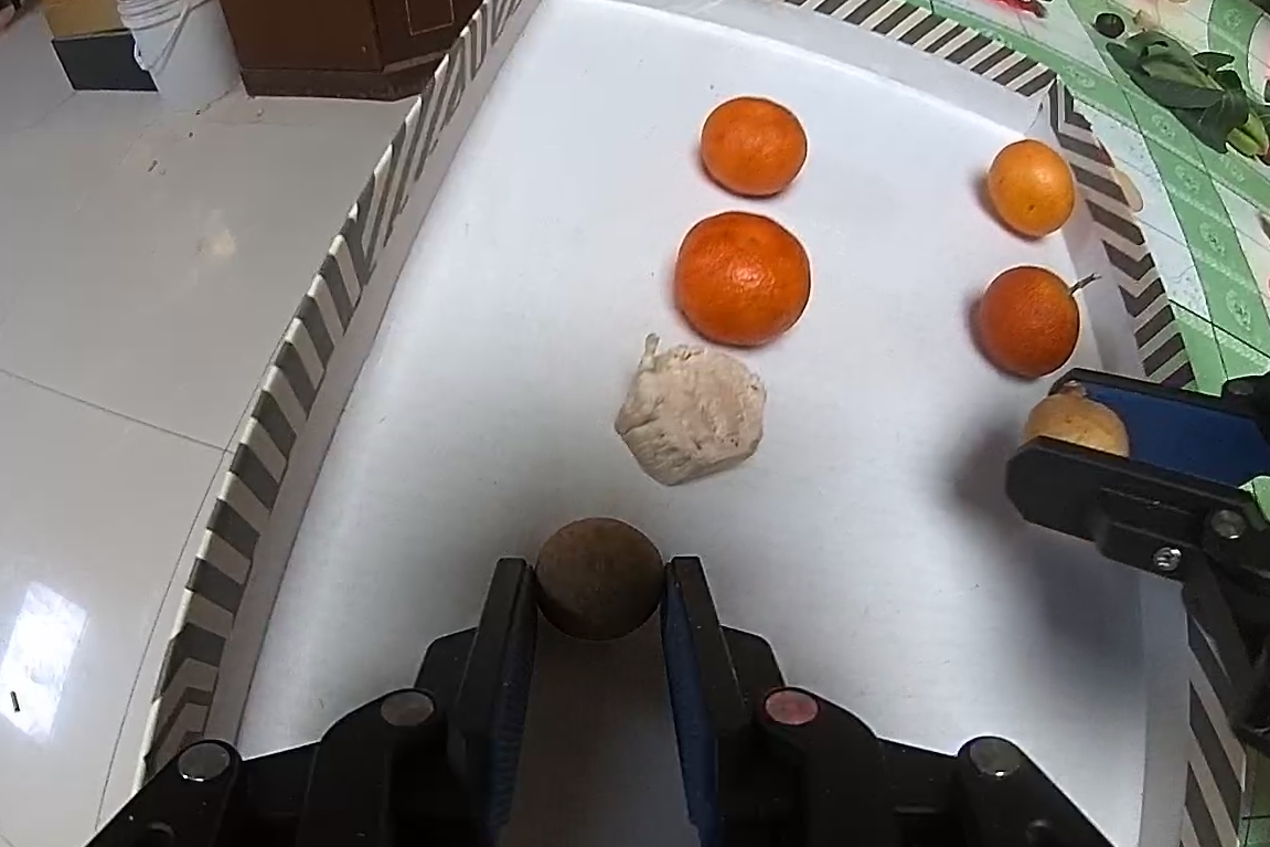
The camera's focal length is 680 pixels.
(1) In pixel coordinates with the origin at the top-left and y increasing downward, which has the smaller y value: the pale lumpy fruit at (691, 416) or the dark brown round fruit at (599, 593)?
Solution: the pale lumpy fruit
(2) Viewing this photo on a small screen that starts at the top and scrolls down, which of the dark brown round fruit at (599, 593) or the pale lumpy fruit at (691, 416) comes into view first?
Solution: the pale lumpy fruit
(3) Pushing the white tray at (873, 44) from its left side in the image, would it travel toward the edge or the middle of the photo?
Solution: the edge
